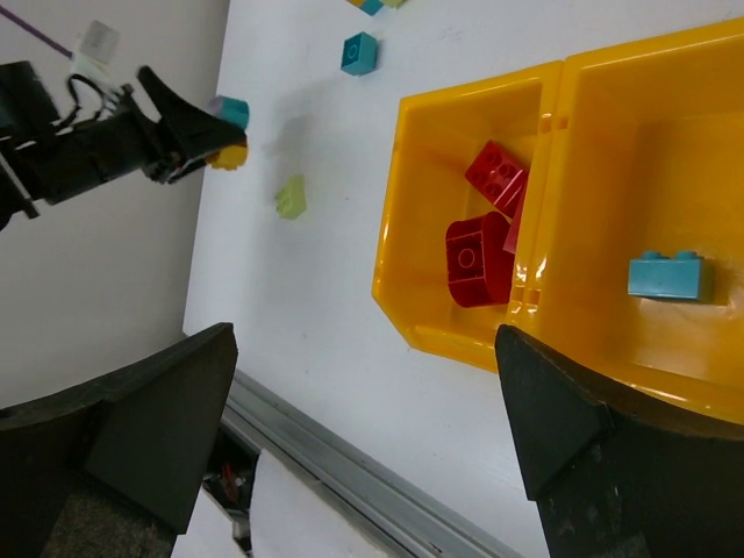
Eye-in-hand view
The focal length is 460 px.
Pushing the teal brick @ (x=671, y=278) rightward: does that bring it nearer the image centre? no
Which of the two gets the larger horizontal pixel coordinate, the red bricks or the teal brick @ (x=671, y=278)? the teal brick
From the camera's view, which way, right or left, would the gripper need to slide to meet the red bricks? right
